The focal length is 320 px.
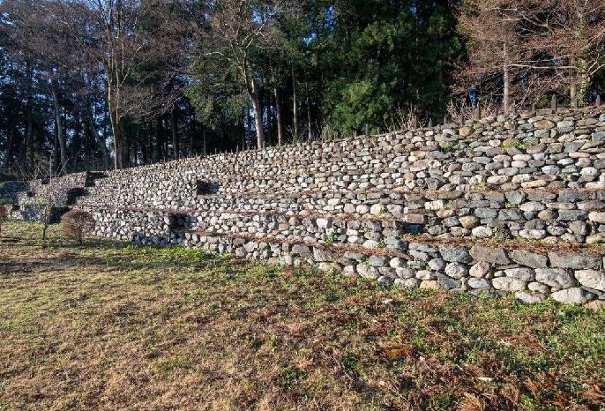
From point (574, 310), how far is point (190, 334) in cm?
420

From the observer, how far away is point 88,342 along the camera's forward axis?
3124 mm

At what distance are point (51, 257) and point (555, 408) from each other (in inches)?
341

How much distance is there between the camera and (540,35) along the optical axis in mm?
9210

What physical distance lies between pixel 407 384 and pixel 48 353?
10.4ft

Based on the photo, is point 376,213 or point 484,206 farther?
point 376,213

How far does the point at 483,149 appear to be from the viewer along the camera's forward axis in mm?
6054

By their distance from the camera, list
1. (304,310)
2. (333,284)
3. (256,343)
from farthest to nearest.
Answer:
(333,284) → (304,310) → (256,343)

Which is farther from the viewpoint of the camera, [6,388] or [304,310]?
[304,310]

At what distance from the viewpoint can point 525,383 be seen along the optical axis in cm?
235

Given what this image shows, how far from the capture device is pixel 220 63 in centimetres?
1491

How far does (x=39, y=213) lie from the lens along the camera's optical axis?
11.9m

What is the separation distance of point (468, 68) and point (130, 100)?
15.6 m

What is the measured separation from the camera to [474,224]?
15.9ft

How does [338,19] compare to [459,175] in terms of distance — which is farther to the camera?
[338,19]

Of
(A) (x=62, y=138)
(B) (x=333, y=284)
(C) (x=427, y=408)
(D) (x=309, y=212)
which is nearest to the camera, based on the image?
(C) (x=427, y=408)

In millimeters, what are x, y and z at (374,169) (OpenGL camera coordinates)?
(1676, 824, -7307)

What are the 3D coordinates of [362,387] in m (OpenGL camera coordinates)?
(0.46, -1.39, -2.38)

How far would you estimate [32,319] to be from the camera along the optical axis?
3696 mm

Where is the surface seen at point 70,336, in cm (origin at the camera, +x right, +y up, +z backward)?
(-234, -133, -326)

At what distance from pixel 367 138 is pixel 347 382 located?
241 inches

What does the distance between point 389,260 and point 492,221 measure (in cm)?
167

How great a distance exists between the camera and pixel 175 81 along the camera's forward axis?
19627mm
